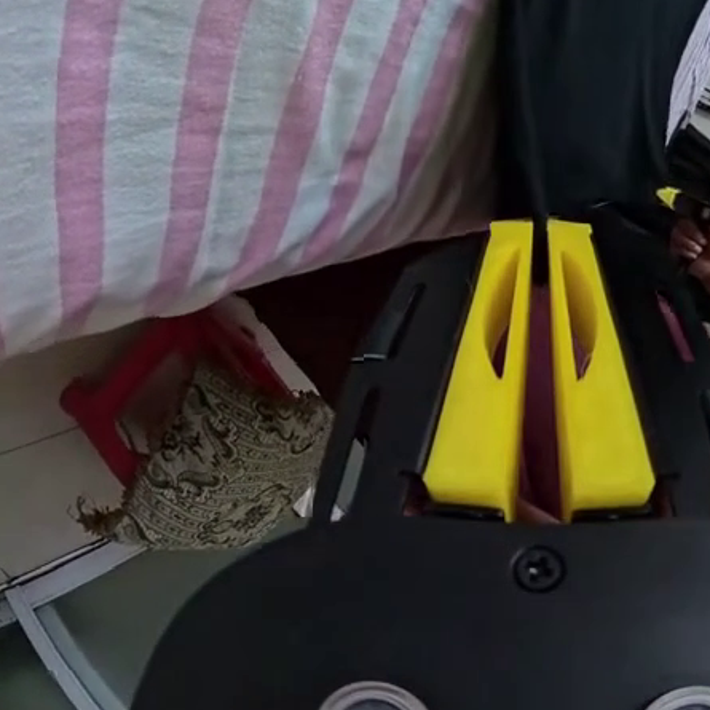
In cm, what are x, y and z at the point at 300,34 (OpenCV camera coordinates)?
(-2.7, -10.5, 13.1)

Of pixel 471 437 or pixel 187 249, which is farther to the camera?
pixel 187 249

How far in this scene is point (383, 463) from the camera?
0.08m

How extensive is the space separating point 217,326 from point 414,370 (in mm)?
965

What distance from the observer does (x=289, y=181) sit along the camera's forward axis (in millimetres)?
182

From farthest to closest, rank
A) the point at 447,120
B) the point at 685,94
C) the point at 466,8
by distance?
the point at 685,94
the point at 447,120
the point at 466,8

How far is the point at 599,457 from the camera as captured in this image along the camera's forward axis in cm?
6.5

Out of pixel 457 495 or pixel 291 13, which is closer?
pixel 457 495

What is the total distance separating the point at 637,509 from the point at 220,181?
162mm

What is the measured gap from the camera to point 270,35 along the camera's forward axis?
4.96 inches

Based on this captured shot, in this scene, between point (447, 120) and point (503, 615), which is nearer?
point (503, 615)

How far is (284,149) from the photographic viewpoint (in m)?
0.17

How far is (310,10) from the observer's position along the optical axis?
12.6 centimetres

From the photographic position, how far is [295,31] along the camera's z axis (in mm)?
129

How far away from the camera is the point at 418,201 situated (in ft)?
0.83

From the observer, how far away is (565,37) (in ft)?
0.71

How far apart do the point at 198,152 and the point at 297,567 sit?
0.438ft

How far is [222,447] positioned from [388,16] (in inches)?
32.39

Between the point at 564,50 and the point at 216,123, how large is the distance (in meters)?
0.23

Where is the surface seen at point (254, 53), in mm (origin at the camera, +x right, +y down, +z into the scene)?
(-40, -93, 128)

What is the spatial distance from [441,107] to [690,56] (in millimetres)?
758

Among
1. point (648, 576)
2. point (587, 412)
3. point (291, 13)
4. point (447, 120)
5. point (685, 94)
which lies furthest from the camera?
point (685, 94)

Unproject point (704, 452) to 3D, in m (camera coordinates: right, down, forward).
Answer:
(0.053, 0.020, 0.058)
